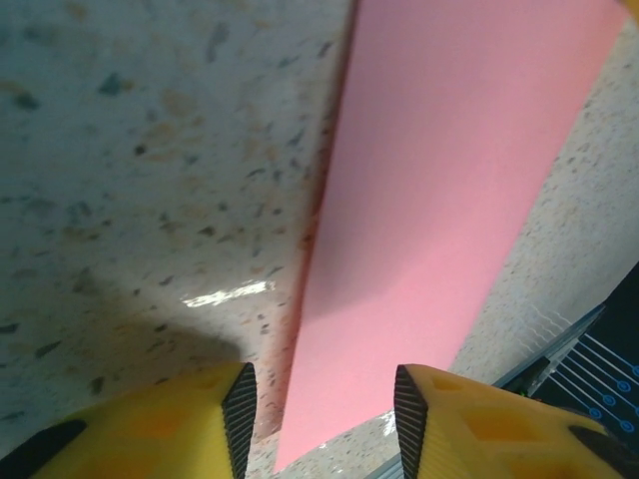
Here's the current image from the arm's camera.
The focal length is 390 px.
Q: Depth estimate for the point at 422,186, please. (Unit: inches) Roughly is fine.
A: 4 inches.
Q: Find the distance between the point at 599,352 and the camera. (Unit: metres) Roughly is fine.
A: 0.64 metres.
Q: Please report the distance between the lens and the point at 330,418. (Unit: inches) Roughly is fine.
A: 6 inches.
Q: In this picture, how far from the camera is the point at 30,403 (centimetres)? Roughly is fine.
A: 6 centimetres.
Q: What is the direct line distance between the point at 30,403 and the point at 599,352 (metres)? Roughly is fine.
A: 0.79 metres.
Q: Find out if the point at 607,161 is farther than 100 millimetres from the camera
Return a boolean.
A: True
